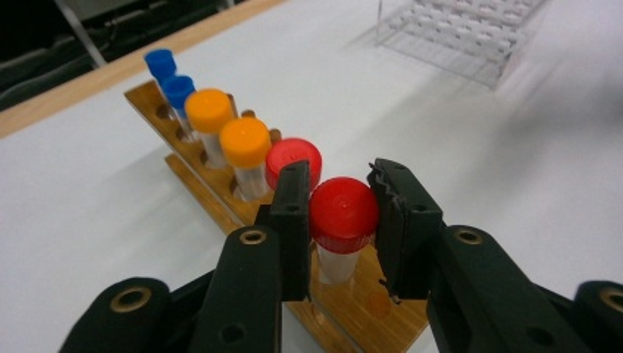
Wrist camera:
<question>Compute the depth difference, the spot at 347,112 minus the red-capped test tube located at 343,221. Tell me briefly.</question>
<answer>by 24 centimeters</answer>
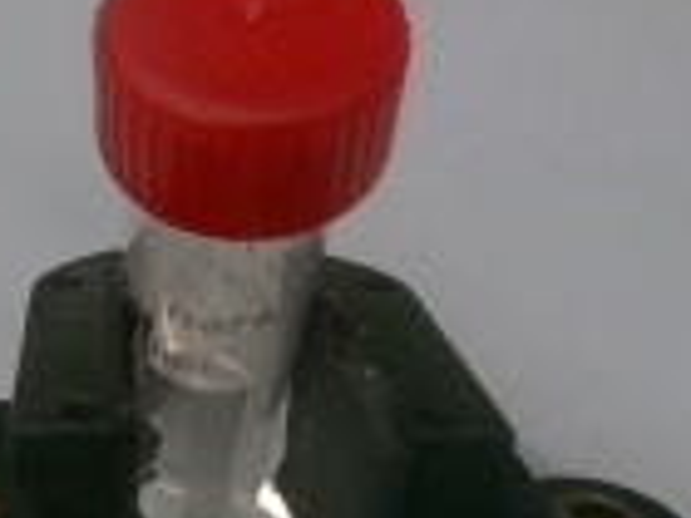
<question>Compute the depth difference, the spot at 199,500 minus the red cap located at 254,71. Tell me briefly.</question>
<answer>by 5 centimeters</answer>
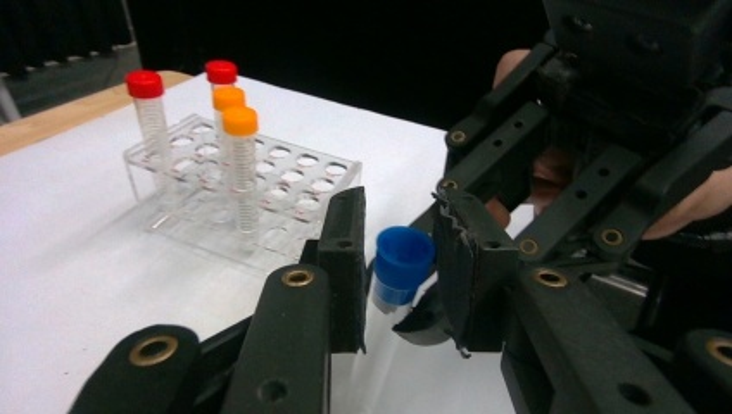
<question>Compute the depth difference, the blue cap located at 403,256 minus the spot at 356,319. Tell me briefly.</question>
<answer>by 3 centimeters</answer>
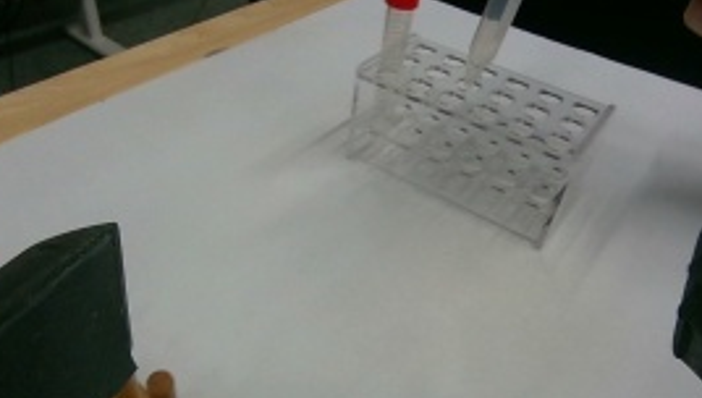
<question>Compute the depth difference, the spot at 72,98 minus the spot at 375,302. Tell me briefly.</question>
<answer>by 18 centimeters</answer>
